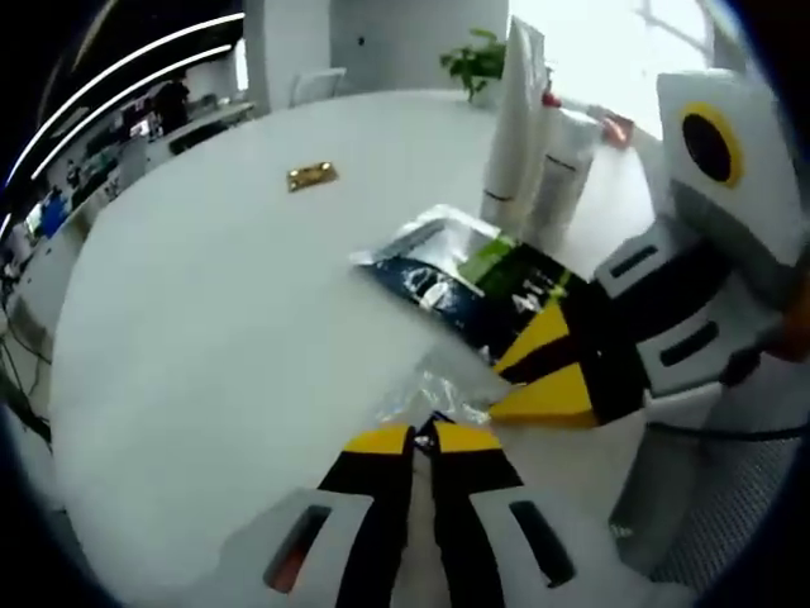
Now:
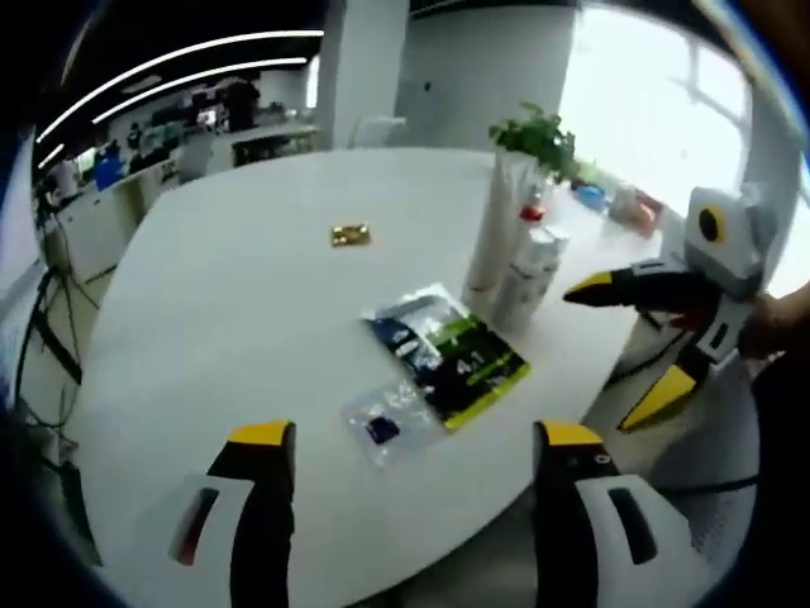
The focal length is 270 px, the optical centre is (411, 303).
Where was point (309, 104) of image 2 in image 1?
[241, 86]
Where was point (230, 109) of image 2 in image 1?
[162, 113]
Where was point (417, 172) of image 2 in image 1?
[372, 110]
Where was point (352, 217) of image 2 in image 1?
[309, 159]
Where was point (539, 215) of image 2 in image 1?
[558, 103]
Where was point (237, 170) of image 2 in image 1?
[178, 156]
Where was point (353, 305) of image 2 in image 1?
[340, 250]
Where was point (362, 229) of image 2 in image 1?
[324, 166]
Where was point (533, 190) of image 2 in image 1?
[547, 73]
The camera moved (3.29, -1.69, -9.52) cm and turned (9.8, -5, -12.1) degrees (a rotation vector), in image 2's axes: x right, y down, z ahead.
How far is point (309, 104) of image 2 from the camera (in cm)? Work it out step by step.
Same point in image 1: (241, 86)
Lens distortion: too large to triangulate
Depth by eye ≈ 373.1 cm
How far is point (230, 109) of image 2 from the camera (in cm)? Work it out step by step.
Same point in image 1: (162, 113)
Lens distortion: too large to triangulate
Depth by eye ≈ 238.2 cm
